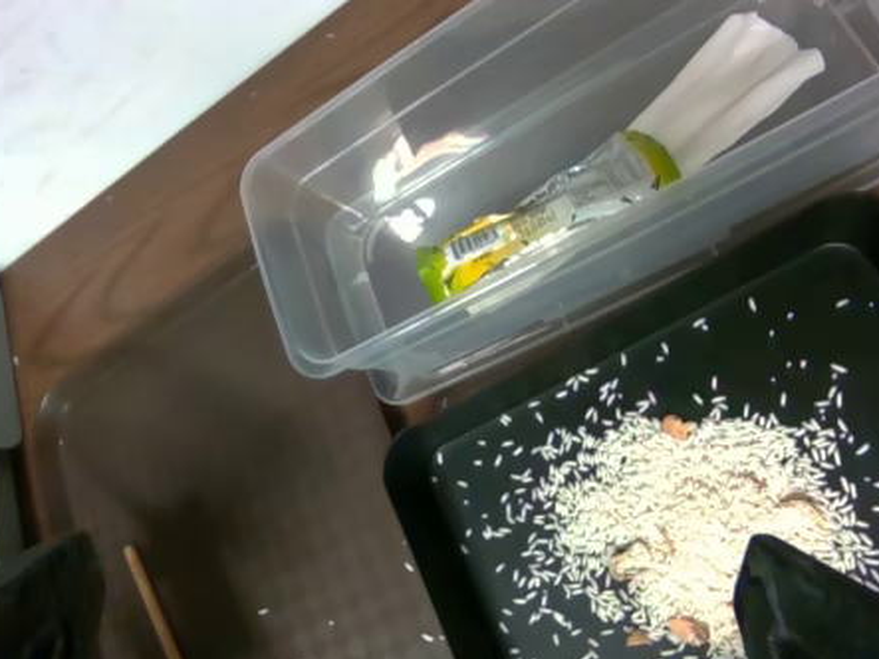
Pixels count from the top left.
Q: Along the approach vector, what's the offset from the TCP to the yellow-green wrapper located at (546, 207)?
A) 0.135 m
B) 0.250 m
C) 0.073 m
A: B
Q: To get the tool pointing straight at the yellow-green wrapper located at (546, 207), which way do I go and by how much?
A) 0.066 m to the right / 0.005 m up
B) 0.066 m to the left / 0.005 m up
A: A
